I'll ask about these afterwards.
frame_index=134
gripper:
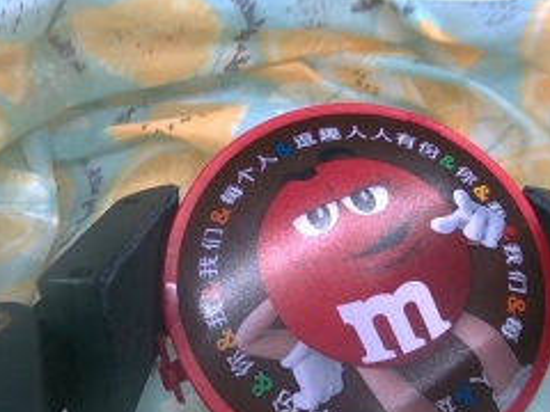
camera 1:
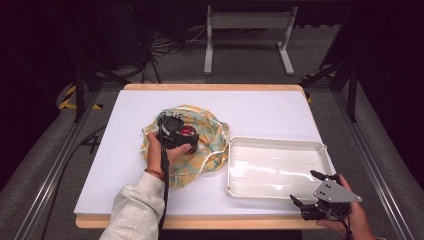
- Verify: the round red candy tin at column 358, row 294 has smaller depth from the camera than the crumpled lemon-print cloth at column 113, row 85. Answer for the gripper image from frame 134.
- Yes.
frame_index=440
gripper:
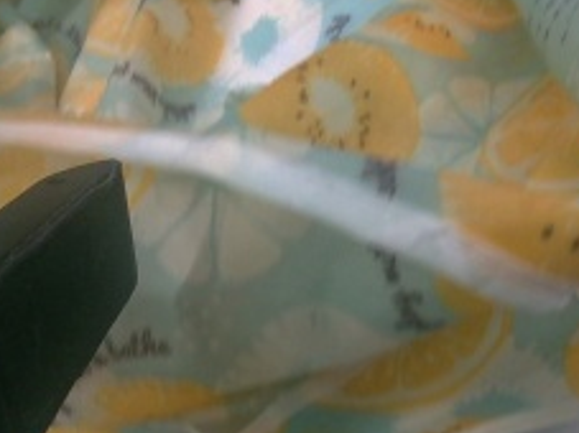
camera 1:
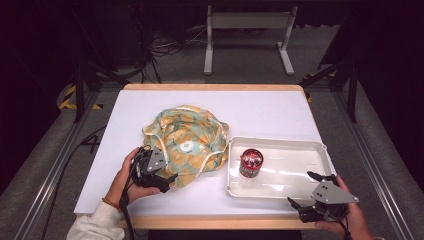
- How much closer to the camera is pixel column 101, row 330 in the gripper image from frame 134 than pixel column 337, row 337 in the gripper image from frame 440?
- 32mm.
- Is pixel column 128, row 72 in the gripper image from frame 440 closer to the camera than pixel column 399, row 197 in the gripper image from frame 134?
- No.
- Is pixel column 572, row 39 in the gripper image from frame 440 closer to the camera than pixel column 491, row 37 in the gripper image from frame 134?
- Yes.
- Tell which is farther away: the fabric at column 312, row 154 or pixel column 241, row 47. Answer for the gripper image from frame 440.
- Pixel column 241, row 47.
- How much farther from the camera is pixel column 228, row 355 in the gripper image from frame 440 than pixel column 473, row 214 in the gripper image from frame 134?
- 23mm.
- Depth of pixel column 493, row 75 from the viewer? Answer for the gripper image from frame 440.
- 146mm.
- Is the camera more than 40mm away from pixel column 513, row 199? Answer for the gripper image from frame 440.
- Yes.
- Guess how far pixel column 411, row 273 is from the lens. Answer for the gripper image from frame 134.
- 80mm.
